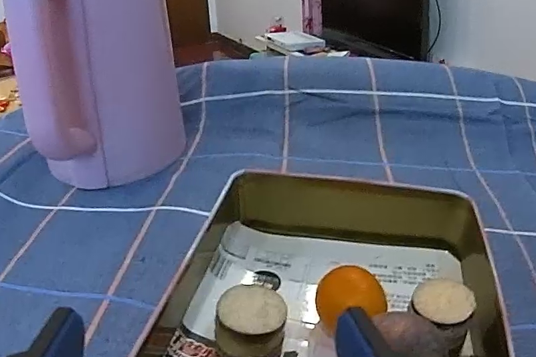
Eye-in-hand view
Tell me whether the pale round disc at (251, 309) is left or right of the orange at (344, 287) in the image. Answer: left
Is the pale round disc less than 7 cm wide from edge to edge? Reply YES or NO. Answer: YES
